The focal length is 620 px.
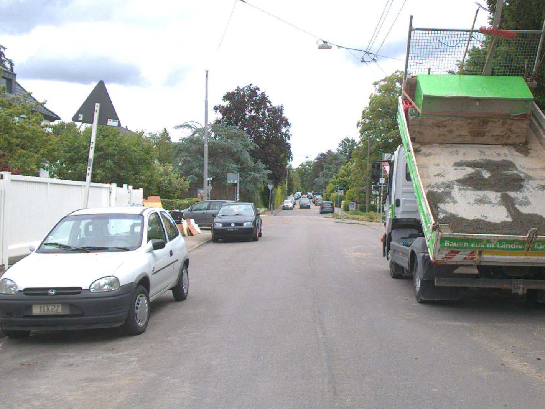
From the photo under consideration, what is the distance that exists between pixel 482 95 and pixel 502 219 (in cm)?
241

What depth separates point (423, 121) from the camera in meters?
10.3

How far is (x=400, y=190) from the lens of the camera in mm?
12174

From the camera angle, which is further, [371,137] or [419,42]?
[371,137]

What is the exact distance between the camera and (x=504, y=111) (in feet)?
33.1

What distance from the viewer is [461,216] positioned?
28.3 ft

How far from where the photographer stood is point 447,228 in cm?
763

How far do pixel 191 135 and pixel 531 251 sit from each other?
6536 cm

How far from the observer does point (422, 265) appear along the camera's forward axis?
29.3 feet

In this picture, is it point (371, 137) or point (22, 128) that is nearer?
point (22, 128)

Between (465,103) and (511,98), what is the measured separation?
74cm

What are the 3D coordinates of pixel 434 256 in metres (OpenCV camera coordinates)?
(2.10, 0.65, 7.89)

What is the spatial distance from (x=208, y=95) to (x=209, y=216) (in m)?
11.0

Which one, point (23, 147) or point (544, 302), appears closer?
point (544, 302)

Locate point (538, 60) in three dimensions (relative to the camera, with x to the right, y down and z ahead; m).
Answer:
(4.75, -2.47, 10.76)

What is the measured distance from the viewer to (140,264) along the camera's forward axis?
744 centimetres

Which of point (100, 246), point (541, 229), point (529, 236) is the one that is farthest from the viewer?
point (100, 246)

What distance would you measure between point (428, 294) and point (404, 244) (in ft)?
6.87

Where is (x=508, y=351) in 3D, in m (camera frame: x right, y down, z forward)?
(2.42, 1.43, 6.21)

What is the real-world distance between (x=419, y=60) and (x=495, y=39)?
1320 millimetres

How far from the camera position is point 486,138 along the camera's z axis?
10337mm

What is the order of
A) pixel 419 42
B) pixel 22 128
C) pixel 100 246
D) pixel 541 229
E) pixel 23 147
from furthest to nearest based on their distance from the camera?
pixel 23 147
pixel 22 128
pixel 419 42
pixel 100 246
pixel 541 229

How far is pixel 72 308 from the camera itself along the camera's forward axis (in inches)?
267
